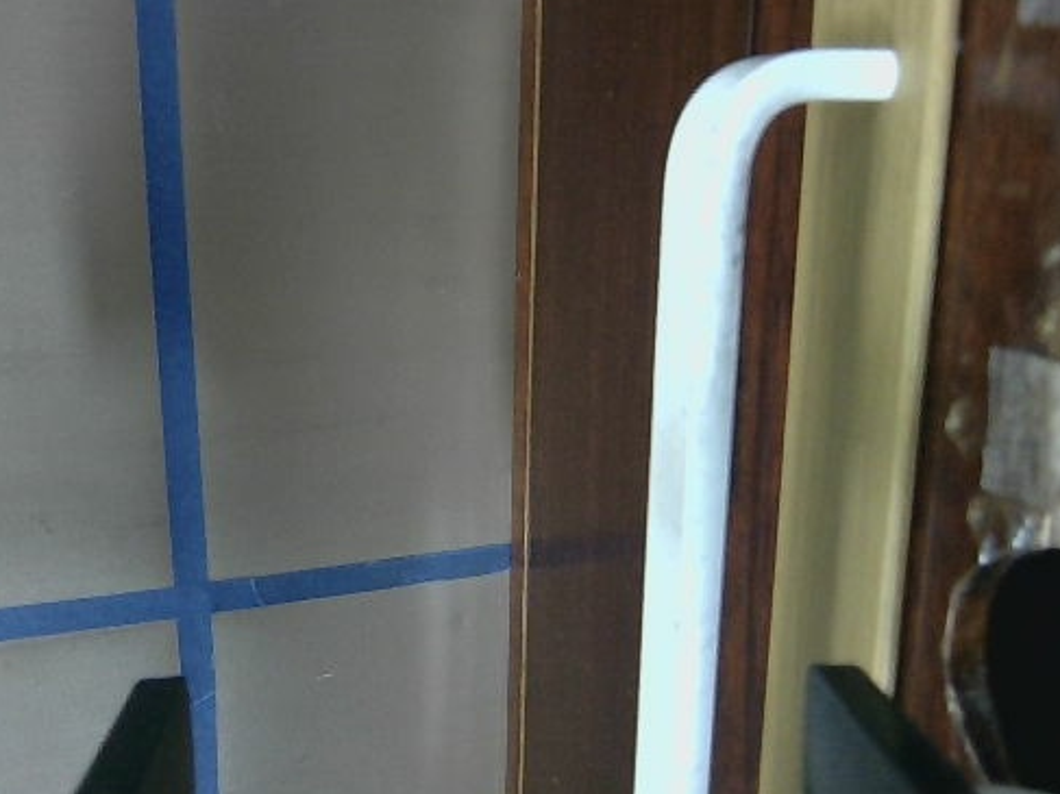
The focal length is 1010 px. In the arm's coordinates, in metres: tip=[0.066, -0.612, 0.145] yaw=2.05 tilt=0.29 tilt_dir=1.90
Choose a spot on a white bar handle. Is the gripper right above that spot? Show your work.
White bar handle: pixel (693, 457)
Going straight down, the gripper lands at: (315, 454)
Error right in the image ≈ 0.032 m
Error up in the image ≈ 0.036 m
Image right, in the arm's axes = (cos(yaw), sin(yaw)) = (cos(2.05), sin(2.05)) = (-0.461, 0.887)
Image up, in the arm's axes = (-sin(yaw), cos(yaw)) = (-0.887, -0.461)
Move = error right · image right + error up · image up = 0.032 · (-0.461, 0.887) + 0.036 · (-0.887, -0.461) = (-0.047, 0.012) m
Target = tip + move = (0.066, -0.612) + (-0.047, 0.012) = (0.019, -0.600) m
Distance to move = √((-0.047)² + 0.012²) = 0.049 m
Lined up (within 0.02 m)? 0.049 ≥ 0.02, so no
